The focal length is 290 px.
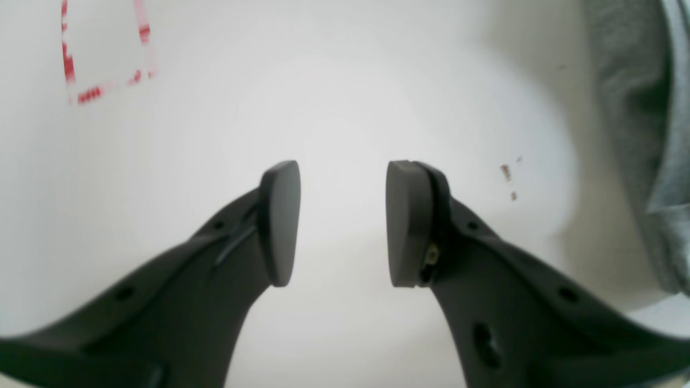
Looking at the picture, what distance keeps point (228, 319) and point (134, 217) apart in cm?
19.7

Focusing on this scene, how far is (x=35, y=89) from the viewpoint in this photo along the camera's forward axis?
0.815 feet

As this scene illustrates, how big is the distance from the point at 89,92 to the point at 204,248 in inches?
10.45

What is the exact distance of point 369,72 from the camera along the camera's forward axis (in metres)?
0.21

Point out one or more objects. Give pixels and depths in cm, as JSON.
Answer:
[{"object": "red tape rectangle", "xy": [103, 53], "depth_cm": 24.2}]

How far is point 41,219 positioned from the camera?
23.3 centimetres

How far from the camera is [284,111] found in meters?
0.22

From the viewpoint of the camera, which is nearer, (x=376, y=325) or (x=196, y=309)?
(x=196, y=309)

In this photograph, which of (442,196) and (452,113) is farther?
(452,113)

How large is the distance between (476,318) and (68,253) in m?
0.30

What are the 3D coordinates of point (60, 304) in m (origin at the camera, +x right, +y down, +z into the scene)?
(-0.225, 0.084, 0.222)

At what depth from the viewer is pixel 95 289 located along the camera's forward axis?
22.0 centimetres

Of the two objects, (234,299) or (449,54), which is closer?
(234,299)

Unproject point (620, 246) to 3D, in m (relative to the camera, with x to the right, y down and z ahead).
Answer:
(0.161, 0.029, 0.172)

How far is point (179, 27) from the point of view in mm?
235

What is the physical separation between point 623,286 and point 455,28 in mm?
194

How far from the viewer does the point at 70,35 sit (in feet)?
0.82

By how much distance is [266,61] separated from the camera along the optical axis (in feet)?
0.73
